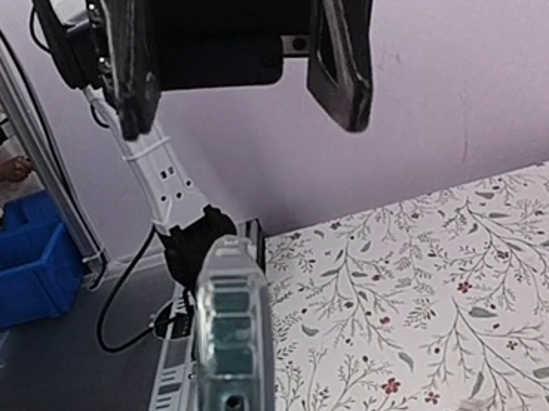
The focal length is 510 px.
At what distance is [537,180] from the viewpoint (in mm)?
707

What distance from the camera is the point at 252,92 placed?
0.76 metres

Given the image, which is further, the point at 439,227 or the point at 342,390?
the point at 439,227

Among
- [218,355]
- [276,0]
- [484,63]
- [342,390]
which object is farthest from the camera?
[484,63]

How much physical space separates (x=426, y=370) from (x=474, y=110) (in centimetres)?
47.0

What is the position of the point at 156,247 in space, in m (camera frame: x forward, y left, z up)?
(0.877, 0.208, -0.072)

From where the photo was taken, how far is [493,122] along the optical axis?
78.6cm

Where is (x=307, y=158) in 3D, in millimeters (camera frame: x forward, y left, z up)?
(812, -54, 76)

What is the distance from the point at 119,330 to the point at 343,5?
656mm

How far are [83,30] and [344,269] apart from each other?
0.43 m

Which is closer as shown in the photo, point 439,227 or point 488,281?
point 488,281

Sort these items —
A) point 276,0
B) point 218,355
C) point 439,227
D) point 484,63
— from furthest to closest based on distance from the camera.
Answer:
point 484,63
point 439,227
point 276,0
point 218,355

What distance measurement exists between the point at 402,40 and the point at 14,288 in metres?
0.72

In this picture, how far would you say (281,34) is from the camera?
0.623ft

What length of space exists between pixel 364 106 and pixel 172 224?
45.3 cm

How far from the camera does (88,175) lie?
0.81 meters

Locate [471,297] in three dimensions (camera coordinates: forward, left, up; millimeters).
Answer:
(545, -227, -101)

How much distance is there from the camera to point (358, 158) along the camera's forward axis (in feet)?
2.67

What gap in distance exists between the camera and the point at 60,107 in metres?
0.75

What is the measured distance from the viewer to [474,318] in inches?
20.30

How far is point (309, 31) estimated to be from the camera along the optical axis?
19.1 cm

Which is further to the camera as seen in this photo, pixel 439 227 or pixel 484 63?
pixel 484 63

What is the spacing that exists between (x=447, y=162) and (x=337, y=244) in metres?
0.26
